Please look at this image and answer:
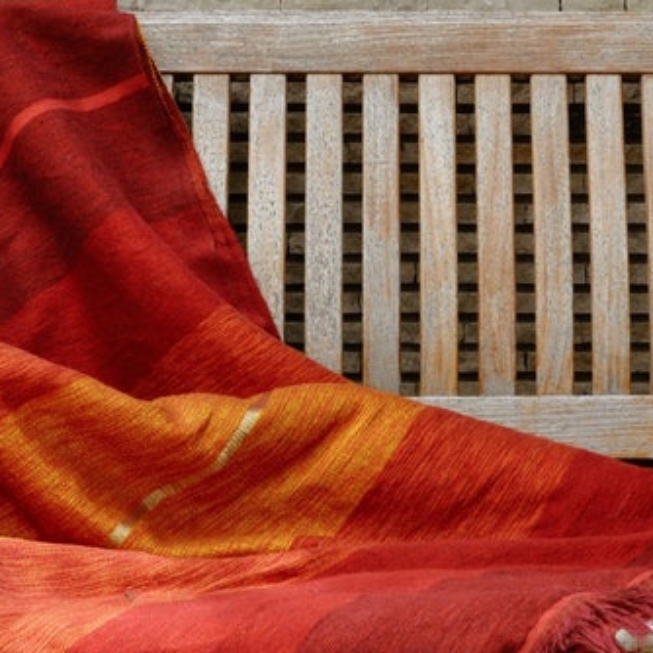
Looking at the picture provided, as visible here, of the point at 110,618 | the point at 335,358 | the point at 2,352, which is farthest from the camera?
the point at 335,358

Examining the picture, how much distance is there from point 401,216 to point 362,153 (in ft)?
0.60

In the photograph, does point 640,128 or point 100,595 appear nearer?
point 100,595

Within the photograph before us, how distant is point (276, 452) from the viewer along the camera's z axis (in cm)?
141

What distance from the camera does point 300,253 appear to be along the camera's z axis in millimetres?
1891

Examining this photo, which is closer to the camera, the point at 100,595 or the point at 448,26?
the point at 100,595

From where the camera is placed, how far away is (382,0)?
6.24 ft

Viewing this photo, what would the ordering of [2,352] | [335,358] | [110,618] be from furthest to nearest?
[335,358], [2,352], [110,618]

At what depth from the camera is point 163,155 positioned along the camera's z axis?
1.66 m

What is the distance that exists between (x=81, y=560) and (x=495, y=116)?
812 millimetres

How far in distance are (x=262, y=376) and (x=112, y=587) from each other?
0.39 m

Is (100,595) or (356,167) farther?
(356,167)

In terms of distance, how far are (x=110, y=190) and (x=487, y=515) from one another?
59cm

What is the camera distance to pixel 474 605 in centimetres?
99

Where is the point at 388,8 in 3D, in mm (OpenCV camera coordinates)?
(87, -449, 1902)

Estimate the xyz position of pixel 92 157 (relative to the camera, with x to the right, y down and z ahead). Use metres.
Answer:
(-0.28, -0.20, 1.61)

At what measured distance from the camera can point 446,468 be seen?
142 centimetres

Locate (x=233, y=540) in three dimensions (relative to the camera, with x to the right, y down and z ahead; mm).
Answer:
(-97, 224, 1373)

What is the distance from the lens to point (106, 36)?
1.66 meters

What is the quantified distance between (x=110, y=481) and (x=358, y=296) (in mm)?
521

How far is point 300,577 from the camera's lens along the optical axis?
1.25 m

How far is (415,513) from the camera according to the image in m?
1.40

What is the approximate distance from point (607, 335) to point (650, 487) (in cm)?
27
